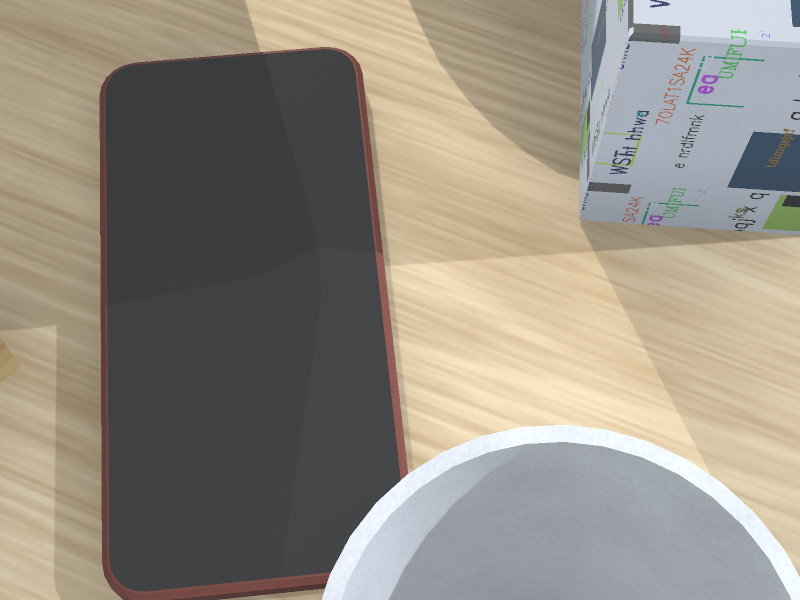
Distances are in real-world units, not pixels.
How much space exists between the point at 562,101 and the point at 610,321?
0.220 feet

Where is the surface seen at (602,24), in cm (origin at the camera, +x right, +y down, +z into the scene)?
(4.9, -6.7, 30.8)

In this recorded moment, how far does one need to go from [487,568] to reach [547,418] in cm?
6.3

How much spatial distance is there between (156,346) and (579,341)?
10.5 cm

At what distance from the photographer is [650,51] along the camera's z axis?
10.40 inches

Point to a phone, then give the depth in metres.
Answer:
(240, 324), 0.309 metres

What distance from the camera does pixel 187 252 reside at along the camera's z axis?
0.32 metres

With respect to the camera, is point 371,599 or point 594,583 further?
point 594,583

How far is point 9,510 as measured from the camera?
297mm

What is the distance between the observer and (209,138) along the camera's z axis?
33.2cm

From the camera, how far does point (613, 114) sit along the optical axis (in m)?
0.29

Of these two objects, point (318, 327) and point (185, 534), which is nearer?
point (185, 534)

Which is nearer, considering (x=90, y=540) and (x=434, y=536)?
(x=434, y=536)

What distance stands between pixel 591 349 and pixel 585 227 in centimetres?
3.5

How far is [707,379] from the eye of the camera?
1.024 feet

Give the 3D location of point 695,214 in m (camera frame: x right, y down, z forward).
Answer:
(0.076, -0.022, 0.323)

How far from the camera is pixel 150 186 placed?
1.068 feet

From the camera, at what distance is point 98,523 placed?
0.970 ft
